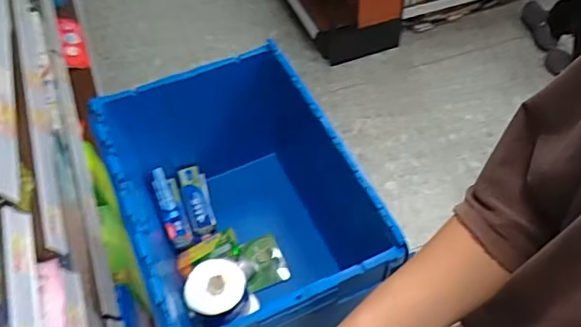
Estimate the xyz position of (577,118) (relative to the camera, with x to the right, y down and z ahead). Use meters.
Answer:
(0.218, -0.034, 0.385)

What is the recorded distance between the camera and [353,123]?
7.622ft

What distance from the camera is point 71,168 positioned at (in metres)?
1.460

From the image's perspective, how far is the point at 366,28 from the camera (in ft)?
8.267

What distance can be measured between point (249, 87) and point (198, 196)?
31.3 cm

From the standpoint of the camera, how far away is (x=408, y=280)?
1.438ft

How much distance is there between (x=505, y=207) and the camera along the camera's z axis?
17.56 inches

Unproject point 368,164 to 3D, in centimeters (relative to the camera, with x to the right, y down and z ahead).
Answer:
(32.8, 0.3, 217.6)

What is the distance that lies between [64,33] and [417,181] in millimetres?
1603

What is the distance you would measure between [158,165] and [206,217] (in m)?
0.184

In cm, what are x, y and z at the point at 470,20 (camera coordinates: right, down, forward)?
(95.5, -75.7, 273.7)

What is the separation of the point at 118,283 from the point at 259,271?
38.6 cm

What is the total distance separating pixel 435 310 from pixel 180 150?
3.282 ft

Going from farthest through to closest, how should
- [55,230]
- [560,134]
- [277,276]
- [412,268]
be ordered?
[277,276]
[55,230]
[412,268]
[560,134]

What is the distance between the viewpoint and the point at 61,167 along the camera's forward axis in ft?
4.471

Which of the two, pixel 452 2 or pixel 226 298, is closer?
pixel 226 298

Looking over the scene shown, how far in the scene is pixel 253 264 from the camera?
1.275 meters

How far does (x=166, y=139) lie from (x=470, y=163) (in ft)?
4.539

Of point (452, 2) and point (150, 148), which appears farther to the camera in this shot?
point (452, 2)

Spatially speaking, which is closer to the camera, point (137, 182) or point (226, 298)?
point (226, 298)

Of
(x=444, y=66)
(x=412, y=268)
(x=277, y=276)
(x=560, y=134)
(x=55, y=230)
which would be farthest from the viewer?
(x=444, y=66)

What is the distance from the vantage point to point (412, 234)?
1.968m

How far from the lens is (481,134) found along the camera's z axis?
2249 mm
